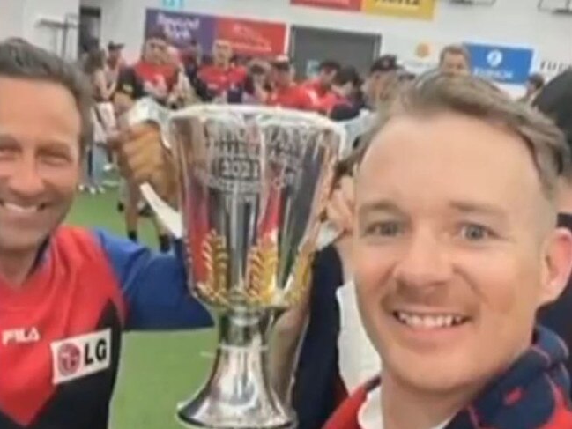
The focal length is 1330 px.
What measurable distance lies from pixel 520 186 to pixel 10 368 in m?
0.87

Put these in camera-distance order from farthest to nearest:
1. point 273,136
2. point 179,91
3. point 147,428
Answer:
1. point 179,91
2. point 147,428
3. point 273,136

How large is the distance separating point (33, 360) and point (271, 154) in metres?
0.44

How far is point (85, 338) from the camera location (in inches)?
66.9

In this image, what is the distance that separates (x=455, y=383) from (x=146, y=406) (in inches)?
141

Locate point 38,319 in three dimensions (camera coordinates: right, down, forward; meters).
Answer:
(-0.31, 0.13, 1.66)

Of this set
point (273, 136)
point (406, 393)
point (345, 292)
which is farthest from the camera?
point (345, 292)

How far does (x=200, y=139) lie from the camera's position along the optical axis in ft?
4.72

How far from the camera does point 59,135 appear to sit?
1.57 m

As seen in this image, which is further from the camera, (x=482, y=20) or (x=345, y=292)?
(x=482, y=20)

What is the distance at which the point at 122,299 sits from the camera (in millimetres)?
1747

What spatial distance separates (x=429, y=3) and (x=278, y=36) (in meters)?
2.02

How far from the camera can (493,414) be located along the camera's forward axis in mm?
983

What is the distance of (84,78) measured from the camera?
1.68 metres

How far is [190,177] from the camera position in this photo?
1.47 metres

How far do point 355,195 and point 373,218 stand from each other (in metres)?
0.07

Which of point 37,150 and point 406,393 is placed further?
point 37,150

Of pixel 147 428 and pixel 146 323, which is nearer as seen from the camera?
pixel 146 323

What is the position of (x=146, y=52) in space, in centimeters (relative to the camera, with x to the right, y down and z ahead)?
(-113, -131, 1073)

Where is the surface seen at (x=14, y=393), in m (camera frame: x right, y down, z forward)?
(-0.33, 0.22, 1.62)

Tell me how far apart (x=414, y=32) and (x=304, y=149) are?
624 inches

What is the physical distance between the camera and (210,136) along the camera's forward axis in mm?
1436

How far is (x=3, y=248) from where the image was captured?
162 cm
